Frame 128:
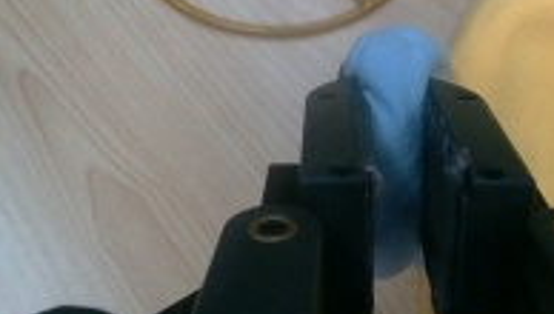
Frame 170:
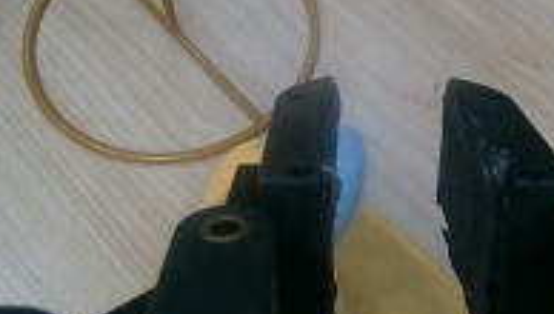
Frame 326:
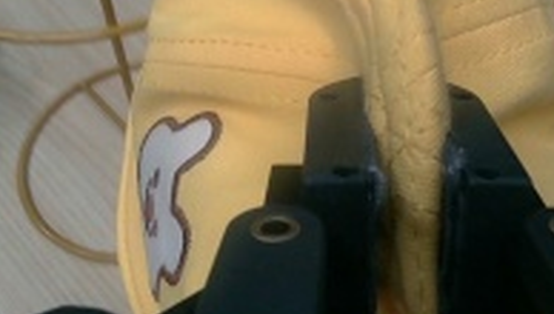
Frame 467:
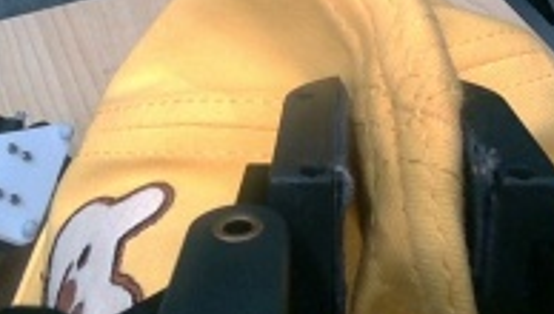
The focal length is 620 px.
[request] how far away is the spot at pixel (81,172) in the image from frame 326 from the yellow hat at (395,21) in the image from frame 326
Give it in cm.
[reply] roughly 35.0 cm
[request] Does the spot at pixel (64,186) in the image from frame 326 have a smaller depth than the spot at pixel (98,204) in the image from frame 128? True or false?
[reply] false
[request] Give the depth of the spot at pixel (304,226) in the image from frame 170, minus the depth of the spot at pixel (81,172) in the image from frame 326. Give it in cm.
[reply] -33.2 cm
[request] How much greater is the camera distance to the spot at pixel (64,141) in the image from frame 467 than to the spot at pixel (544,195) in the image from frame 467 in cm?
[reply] roughly 21.7 cm
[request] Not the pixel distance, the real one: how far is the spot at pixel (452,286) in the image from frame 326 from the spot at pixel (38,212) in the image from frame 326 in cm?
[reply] roughly 35.5 cm
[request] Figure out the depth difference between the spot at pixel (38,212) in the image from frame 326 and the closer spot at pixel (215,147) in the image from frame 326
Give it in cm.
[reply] roughly 26.1 cm
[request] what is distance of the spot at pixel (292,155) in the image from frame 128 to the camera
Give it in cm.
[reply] roughly 27.2 cm
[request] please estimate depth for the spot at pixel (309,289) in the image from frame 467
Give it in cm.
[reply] roughly 8.1 cm
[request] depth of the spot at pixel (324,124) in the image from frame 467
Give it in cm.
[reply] roughly 9.1 cm
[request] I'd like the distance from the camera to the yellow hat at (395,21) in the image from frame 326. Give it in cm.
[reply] roughly 9.2 cm
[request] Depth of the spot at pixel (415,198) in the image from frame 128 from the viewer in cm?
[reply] roughly 10.6 cm
